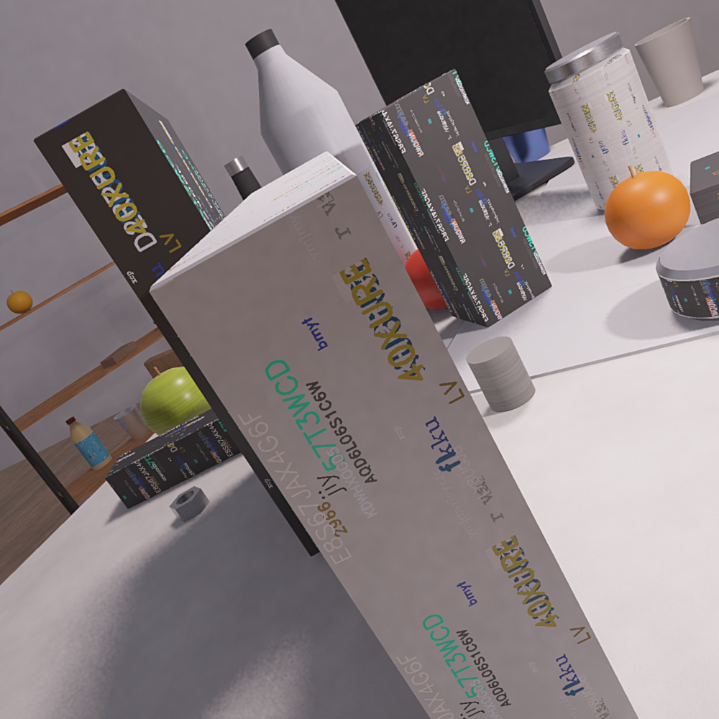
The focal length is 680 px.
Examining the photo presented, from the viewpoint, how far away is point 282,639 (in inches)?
13.66

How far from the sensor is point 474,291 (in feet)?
1.842

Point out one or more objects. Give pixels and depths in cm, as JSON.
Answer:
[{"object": "monitor", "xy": [482, 57], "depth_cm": 84.3}]

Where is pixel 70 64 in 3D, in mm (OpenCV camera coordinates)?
(-1477, -1510, 3467)

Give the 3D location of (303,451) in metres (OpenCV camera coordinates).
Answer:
(-0.014, 0.024, 0.176)

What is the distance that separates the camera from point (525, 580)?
7.60 inches

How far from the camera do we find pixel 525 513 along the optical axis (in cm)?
18.6

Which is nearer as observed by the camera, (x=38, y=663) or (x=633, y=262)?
(x=38, y=663)

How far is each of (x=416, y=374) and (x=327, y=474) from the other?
0.117ft

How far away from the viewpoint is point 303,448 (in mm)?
176

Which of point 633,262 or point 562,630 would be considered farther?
point 633,262

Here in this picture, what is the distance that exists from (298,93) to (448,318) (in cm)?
25.7

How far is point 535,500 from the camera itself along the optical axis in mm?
343

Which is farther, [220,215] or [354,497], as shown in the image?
[220,215]

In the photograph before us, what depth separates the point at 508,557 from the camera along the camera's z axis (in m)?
0.190

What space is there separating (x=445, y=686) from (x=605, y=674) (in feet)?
0.161

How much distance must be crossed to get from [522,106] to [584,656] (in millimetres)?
746

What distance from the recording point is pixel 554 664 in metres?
0.203
